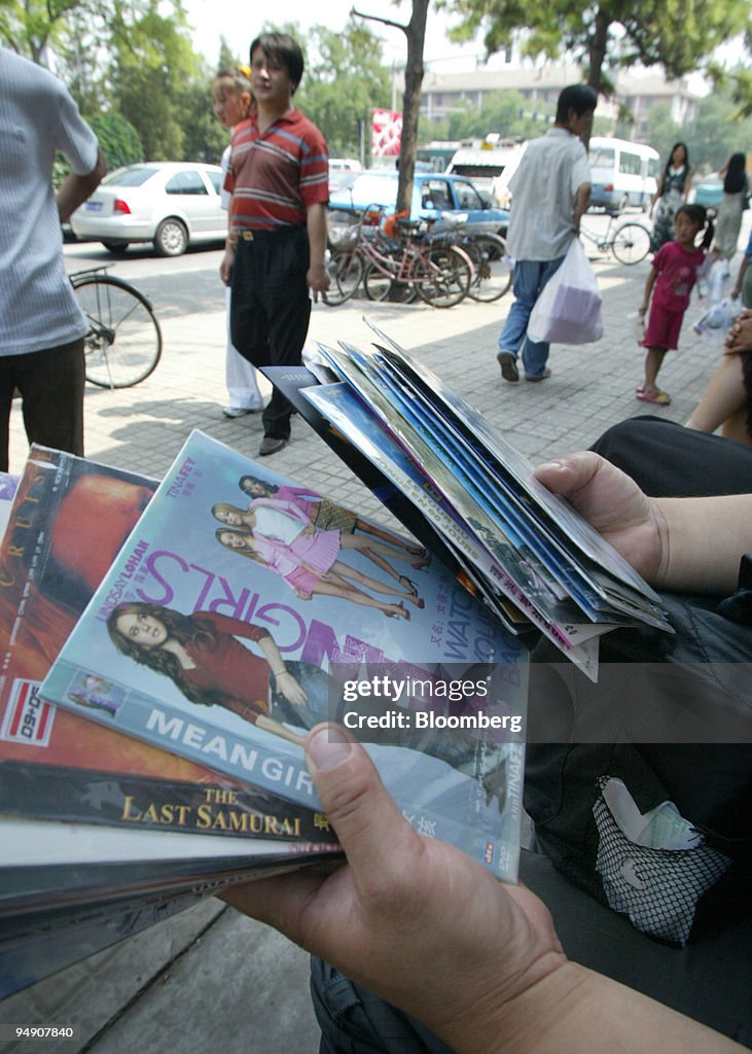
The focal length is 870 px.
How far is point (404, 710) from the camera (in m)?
1.326
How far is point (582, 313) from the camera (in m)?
4.481
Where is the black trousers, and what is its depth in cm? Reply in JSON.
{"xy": [272, 309], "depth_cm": 365.8}
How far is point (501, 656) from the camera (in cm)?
137.7
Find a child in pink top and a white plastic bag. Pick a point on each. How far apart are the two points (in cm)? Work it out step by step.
Child in pink top: pixel (671, 293), depth ≈ 459.8 cm
White plastic bag: pixel (569, 303), depth ≈ 446.9 cm
Difference across the image ≈ 57.5 cm
Depth difference = 459.8 − 446.9 = 12.9 cm
Distance = √(difference across the image² + depth difference²) = √(57.5² + 12.9²) = 58.9 cm
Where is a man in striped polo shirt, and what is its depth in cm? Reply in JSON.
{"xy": [274, 222], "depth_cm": 355.9}
